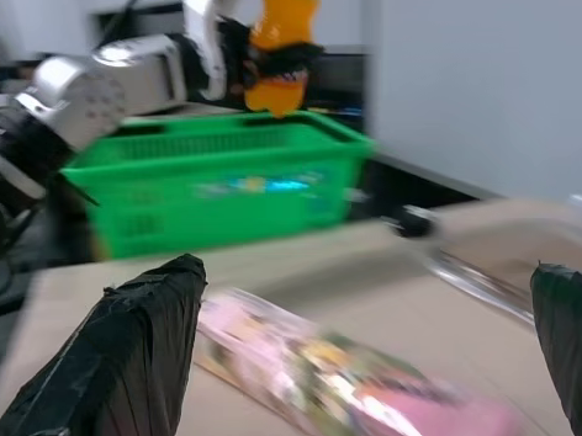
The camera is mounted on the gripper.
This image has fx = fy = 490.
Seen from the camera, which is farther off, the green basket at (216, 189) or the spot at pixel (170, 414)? The green basket at (216, 189).
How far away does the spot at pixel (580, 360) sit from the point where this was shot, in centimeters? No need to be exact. Roughly 8cm.
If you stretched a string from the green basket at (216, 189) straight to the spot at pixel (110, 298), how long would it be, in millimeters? Roughly 564mm.
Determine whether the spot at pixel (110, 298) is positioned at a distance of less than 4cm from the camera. No.
